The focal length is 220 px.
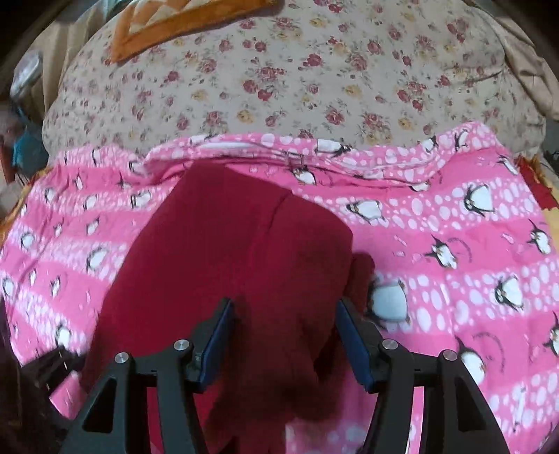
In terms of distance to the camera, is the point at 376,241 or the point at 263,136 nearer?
the point at 376,241

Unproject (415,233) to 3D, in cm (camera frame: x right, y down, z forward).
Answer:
(17.3, -1.9, 23.8)

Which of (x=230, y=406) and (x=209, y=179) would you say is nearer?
(x=230, y=406)

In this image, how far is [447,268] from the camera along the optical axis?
0.20m

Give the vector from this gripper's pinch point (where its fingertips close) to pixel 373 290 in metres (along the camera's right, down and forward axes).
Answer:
(0.086, 0.003, 0.060)

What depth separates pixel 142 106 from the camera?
0.976ft

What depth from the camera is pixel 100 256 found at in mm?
239

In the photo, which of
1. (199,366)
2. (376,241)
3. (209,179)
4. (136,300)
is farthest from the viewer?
(376,241)

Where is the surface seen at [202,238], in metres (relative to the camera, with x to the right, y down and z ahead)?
(-0.061, -0.008, 0.160)

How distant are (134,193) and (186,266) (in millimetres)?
309

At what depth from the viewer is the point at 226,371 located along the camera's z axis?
9.8cm

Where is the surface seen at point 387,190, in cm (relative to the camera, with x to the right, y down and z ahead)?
(16.0, -8.6, 28.6)

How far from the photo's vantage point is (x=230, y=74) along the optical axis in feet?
0.88

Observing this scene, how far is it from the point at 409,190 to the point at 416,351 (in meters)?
0.24

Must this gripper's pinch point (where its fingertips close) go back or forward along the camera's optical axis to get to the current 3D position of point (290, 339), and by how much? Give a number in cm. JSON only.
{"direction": "back", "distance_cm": 2.3}

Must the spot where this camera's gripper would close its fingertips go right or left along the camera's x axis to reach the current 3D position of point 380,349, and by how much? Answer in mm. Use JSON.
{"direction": "right", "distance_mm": 37}

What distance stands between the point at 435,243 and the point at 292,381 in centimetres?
24.0

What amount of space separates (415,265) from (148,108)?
514 mm

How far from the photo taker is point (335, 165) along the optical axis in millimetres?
286

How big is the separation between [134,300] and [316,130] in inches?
12.52

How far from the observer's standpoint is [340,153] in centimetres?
27.6

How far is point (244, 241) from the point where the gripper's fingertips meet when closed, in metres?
0.06

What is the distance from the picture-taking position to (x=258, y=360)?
0.10 meters

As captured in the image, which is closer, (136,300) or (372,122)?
(136,300)

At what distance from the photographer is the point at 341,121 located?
282mm

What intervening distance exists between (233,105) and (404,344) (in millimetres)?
391

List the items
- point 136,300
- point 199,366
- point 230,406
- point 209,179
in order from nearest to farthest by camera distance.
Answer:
point 199,366
point 230,406
point 136,300
point 209,179
